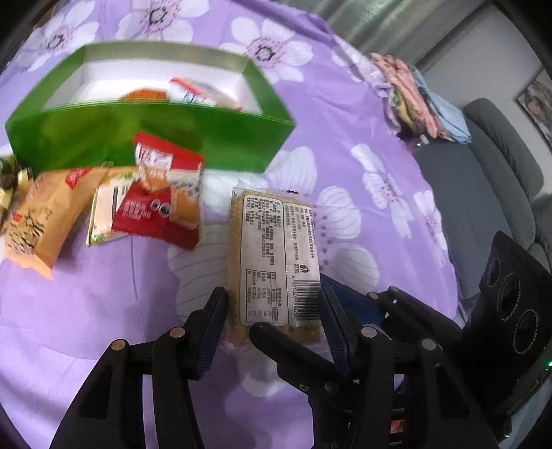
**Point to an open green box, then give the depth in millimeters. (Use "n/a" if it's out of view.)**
155,120, 120 millimeters

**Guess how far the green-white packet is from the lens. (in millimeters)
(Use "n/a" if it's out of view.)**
107 millimeters

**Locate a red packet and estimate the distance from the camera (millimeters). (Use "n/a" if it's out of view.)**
162,197, 116 millimeters

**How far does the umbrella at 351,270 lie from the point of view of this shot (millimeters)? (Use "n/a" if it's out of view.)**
n/a

